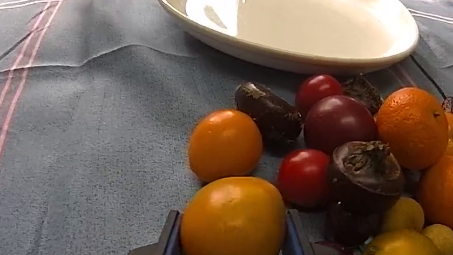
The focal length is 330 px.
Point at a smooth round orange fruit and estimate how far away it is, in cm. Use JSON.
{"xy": [231, 231], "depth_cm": 9.6}
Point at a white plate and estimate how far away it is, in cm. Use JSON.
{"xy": [270, 9], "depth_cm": 31.4}
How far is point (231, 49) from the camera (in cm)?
22.2
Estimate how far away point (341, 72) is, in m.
0.221
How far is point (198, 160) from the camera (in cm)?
15.9
